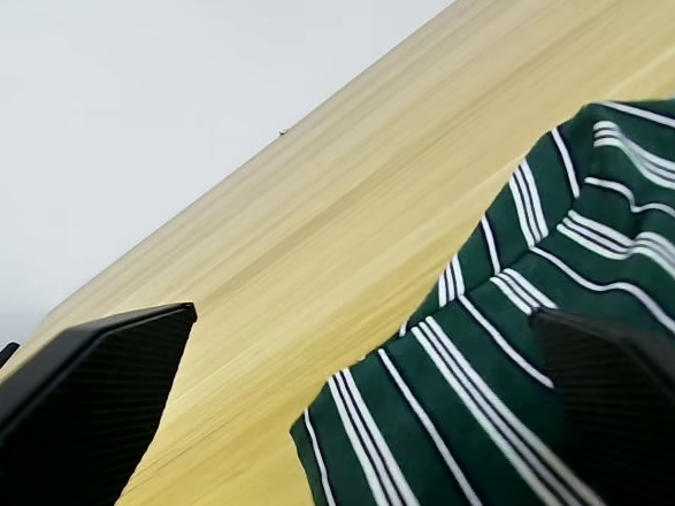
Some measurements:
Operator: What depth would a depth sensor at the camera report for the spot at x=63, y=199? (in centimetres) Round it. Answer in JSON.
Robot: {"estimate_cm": 75}
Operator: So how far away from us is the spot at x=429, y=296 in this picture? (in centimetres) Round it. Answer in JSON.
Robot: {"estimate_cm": 17}
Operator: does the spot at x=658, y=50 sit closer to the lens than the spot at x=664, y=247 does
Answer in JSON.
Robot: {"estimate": false}
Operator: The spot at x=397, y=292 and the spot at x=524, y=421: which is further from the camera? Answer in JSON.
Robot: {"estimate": "spot at x=397, y=292"}
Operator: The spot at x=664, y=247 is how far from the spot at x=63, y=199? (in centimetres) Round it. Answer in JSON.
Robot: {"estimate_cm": 93}
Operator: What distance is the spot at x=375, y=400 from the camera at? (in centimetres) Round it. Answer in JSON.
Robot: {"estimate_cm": 14}
